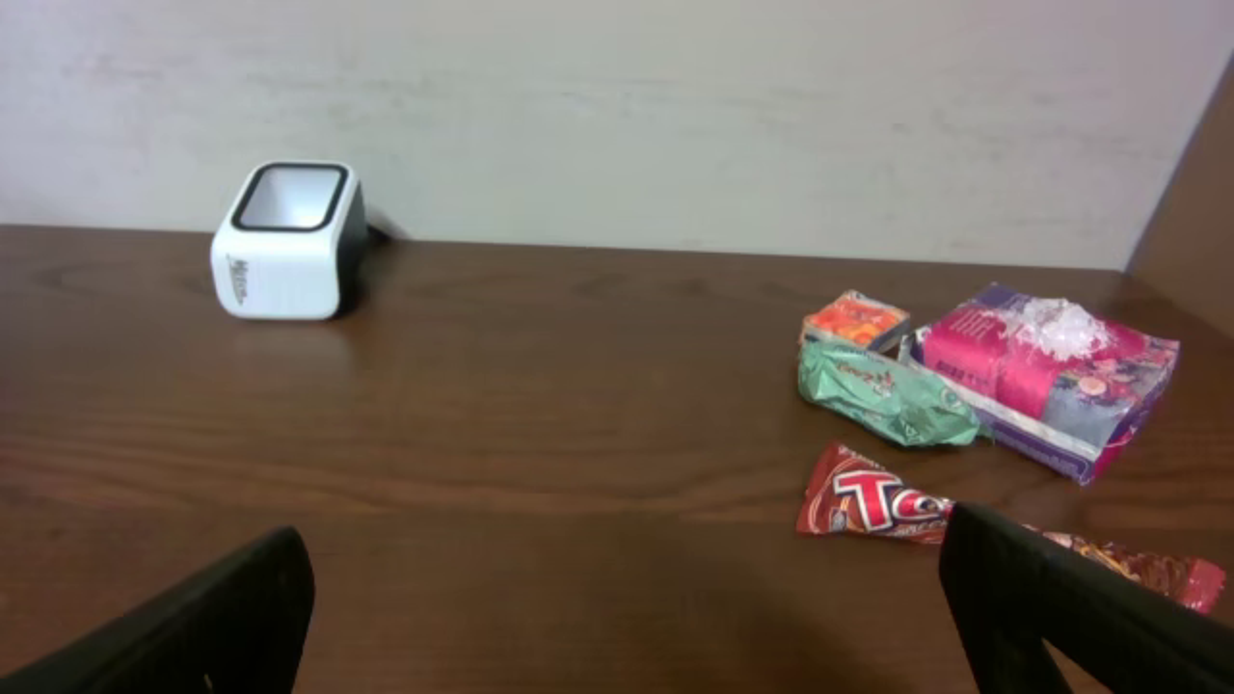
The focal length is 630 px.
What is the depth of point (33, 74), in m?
0.512
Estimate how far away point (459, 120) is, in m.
0.546
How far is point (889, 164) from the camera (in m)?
0.586
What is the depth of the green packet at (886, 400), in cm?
39.6
